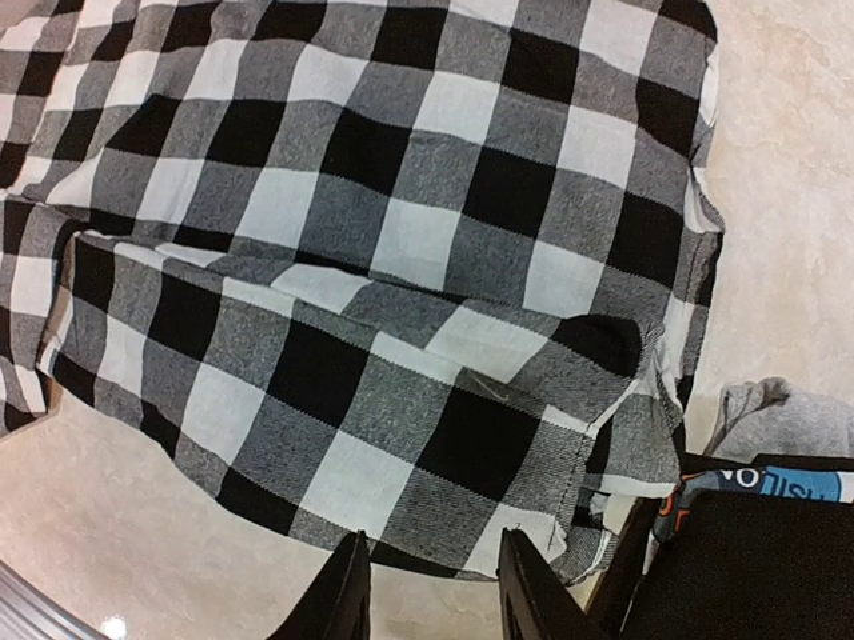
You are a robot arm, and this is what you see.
- Based on the image, should the gripper go left or right to retreat from the grey garment at [766, 416]?
(1) left (2) right
- 1
- The checkered cloth at [378, 254] doesn't move. Which way, right or left, does the grey garment at [766, 416] need to travel in the image to reach it?
(1) left (2) right
- 1
- To be placed on the checkered cloth at [378, 254], does the grey garment at [766, 416] have to go down or up in the frame?
(1) down (2) up
- 2
